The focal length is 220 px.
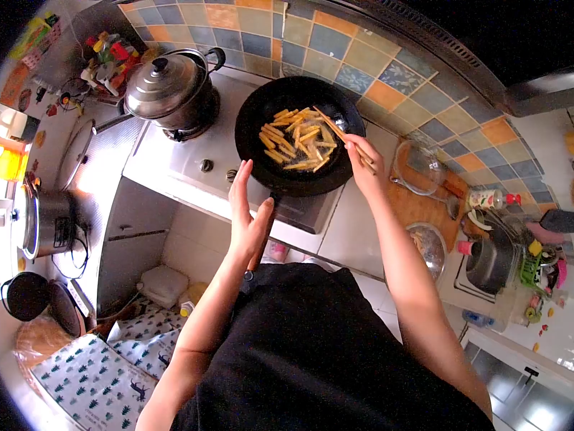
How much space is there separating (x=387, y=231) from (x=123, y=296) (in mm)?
1063

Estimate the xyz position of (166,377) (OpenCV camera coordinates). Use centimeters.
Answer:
(-17.4, 22.5, 21.3)

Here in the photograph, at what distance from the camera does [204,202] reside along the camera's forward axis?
2.214 ft

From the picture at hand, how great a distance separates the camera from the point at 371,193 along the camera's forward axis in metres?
0.396

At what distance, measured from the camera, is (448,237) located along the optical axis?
70.5 centimetres

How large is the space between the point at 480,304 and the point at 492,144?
228.6cm

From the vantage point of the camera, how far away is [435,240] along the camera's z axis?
2.001 ft

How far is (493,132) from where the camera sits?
376 millimetres

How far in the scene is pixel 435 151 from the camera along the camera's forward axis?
63.4cm

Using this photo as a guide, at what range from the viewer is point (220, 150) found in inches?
25.60

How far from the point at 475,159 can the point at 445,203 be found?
21.1cm

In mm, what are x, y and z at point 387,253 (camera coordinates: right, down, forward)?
(188, 70, 379)

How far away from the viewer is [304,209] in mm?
689

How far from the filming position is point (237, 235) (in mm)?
361

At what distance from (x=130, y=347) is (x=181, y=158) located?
0.754m

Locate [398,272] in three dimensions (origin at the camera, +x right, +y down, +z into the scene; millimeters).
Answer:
(200, 103, 354)
